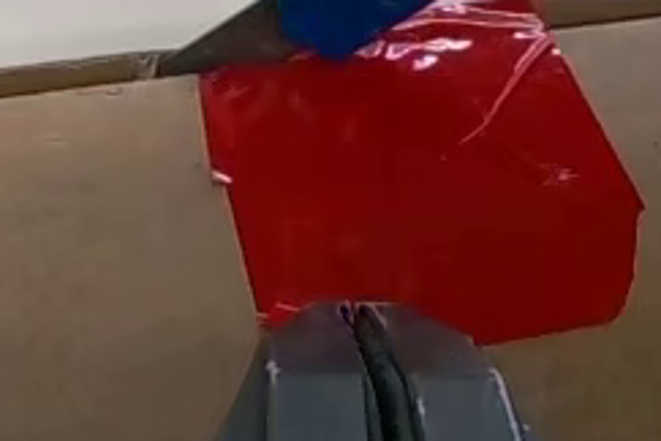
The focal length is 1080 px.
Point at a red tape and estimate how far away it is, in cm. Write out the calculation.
Location: (436, 175)
Edges: (243, 245), (609, 139)
Size in pixels = √((609 - 243)² + (245 - 139)²) = 381 px
Physical size ≈ 4.5 cm
Distance from the camera = focal length × physical size / size in pixels = 1080 × 4.5 / 381 = 12.8 cm
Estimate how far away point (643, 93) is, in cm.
13.2
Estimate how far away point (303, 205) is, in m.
0.119
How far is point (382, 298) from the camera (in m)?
0.112
